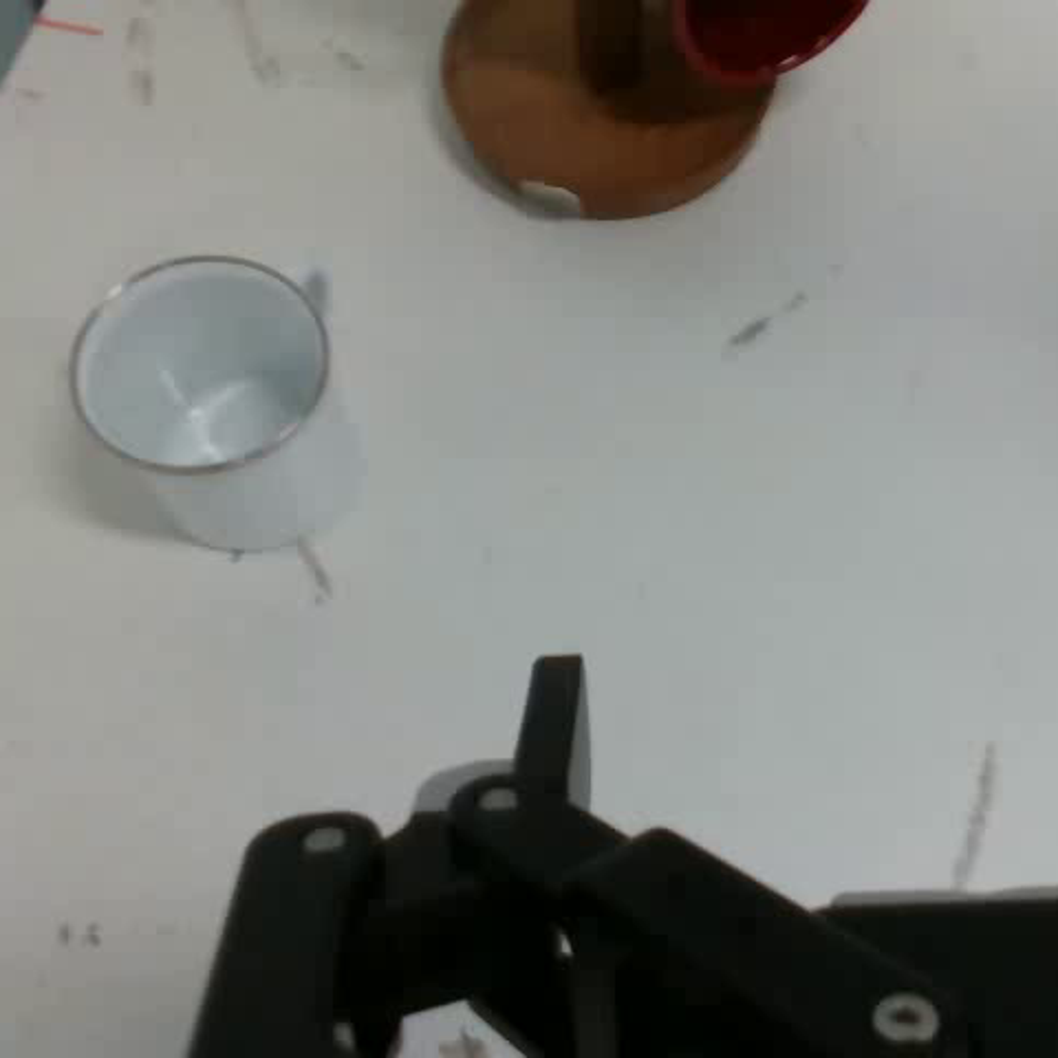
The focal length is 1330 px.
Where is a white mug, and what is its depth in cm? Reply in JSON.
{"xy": [201, 362], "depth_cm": 49.4}
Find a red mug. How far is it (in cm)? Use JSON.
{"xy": [741, 42], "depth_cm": 55.4}
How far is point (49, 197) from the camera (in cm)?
56.0
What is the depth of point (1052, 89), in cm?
60.6
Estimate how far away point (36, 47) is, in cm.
59.3
